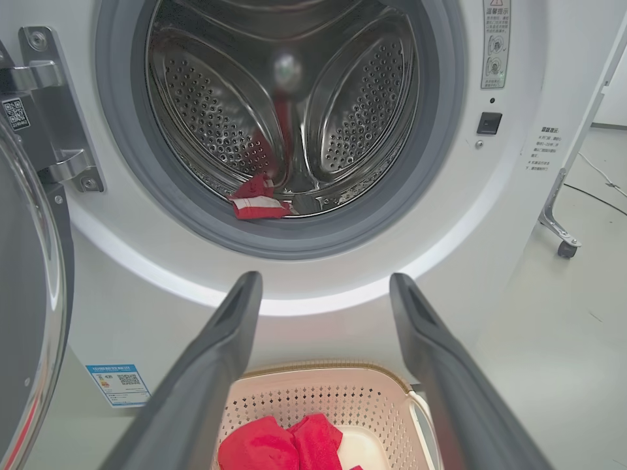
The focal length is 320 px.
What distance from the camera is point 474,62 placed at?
0.845ft

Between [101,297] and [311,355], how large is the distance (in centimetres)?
26.2

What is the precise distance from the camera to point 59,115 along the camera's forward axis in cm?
25.0

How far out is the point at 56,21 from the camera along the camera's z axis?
0.223m

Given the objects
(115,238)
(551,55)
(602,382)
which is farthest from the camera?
(602,382)

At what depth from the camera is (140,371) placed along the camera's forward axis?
1.414ft

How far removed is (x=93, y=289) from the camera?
1.125 ft

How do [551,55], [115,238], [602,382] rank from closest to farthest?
1. [551,55]
2. [115,238]
3. [602,382]

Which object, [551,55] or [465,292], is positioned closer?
[551,55]

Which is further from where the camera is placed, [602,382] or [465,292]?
[602,382]

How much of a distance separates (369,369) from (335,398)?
0.076 metres

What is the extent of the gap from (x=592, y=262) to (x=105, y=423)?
120.1 cm

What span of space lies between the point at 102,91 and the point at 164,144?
69 mm

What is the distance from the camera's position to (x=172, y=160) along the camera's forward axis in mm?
316

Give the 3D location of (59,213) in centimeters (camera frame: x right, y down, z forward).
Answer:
(-20.1, -1.7, 25.5)

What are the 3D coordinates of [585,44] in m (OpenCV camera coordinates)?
(0.227, -0.160, 0.238)

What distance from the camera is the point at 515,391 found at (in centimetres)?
53.8

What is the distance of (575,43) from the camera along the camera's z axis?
0.237 meters

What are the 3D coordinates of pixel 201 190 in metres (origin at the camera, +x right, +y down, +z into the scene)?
(-0.119, -0.047, 0.342)

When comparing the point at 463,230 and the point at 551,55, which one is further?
the point at 463,230

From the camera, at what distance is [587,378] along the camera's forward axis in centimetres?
56.2

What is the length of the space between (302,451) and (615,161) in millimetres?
2192

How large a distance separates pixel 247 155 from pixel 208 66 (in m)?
0.166
